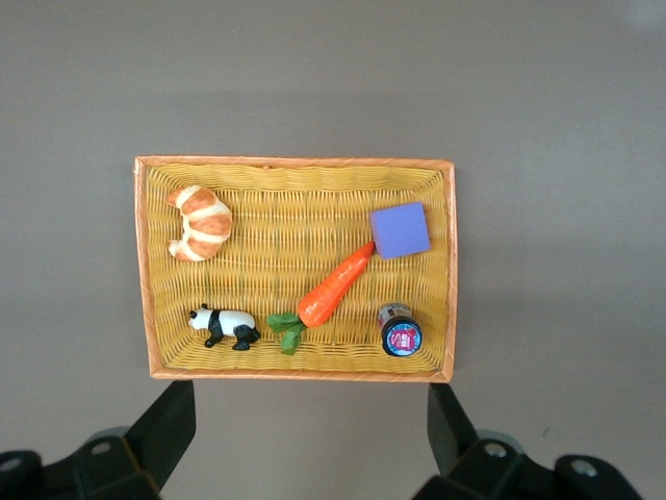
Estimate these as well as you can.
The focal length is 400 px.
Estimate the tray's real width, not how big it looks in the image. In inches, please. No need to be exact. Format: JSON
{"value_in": 11}
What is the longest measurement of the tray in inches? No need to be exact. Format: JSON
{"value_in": 16}
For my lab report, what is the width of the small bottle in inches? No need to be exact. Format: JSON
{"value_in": 2}
